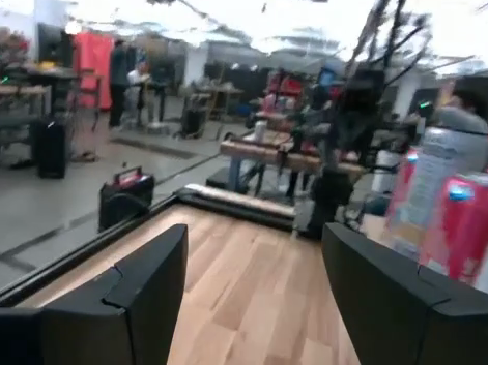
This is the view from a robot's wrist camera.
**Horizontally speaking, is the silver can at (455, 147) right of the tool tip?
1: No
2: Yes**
2: Yes

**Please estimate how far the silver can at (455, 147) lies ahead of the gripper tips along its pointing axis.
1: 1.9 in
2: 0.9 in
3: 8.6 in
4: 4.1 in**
3: 8.6 in

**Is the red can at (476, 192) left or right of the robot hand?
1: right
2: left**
1: right

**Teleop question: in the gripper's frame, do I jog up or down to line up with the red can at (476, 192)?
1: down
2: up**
1: down

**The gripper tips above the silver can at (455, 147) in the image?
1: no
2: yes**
1: no

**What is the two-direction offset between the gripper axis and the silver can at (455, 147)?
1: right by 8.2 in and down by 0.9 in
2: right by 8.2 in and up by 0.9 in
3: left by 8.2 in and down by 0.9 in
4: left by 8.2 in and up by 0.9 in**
1: right by 8.2 in and down by 0.9 in

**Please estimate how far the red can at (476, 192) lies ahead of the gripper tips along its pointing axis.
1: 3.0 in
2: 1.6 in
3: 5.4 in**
3: 5.4 in

